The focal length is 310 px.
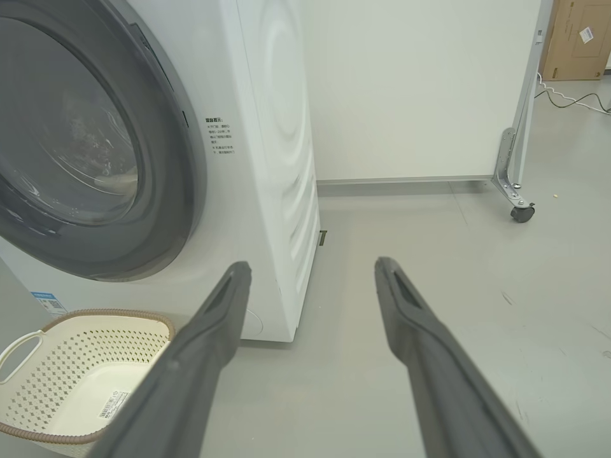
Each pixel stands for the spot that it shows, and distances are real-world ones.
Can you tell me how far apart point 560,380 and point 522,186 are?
75.5cm

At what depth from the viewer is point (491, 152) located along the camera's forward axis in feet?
3.223

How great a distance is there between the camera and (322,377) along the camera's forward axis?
59.3cm

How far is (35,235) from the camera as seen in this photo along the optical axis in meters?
0.525

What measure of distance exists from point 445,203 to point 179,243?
0.868 metres

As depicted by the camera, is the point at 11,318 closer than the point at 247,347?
No

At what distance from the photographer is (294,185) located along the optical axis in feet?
2.043

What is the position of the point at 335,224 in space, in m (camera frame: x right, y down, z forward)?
(0.096, -0.010, 1.006)

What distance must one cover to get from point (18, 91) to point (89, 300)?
1.333ft

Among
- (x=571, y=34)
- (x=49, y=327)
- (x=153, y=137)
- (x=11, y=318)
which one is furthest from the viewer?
(x=571, y=34)

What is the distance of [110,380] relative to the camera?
64.0 centimetres

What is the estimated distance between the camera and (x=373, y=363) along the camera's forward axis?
1.976 feet

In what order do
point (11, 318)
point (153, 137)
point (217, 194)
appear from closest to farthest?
point (153, 137) < point (217, 194) < point (11, 318)

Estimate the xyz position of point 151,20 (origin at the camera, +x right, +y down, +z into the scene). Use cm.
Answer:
(-16.5, -22.5, 33.7)

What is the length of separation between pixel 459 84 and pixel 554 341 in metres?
0.698

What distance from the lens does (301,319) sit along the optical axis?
71.4 centimetres

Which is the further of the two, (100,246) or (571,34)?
(571,34)

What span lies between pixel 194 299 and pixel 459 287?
0.584 m

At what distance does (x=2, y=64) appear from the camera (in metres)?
0.424

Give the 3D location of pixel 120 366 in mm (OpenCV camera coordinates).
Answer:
(-382, 286, 655)

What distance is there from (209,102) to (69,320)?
0.528 metres

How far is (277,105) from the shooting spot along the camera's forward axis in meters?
0.506

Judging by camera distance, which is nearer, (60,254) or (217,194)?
(217,194)
